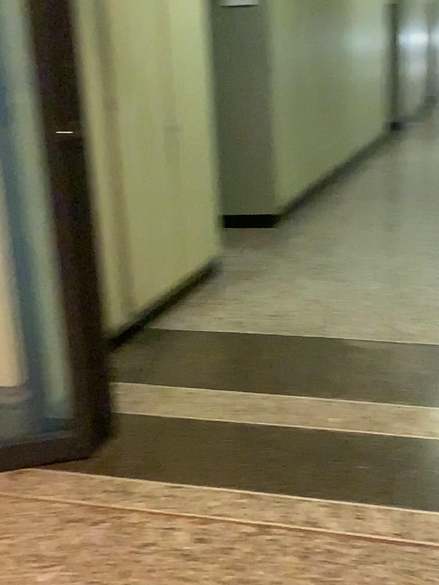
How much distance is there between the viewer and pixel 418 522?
9.03 ft

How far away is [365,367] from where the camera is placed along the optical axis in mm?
3981

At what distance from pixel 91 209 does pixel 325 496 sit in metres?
2.02

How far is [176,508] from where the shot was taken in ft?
9.66

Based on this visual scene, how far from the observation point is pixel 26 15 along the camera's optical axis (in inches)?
118

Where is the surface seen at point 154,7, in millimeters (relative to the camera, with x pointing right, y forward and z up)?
(-333, 4788, 1456)

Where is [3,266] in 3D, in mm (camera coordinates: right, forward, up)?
(-757, 3329, 90)

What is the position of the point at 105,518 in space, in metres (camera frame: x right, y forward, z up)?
(-0.35, 2.92, -0.70)

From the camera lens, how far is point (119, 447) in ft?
11.2

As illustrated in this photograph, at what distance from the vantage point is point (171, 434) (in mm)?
3483

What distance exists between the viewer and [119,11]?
4.44 metres

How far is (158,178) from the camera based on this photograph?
498 cm

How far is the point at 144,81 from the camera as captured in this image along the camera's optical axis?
4.75 m
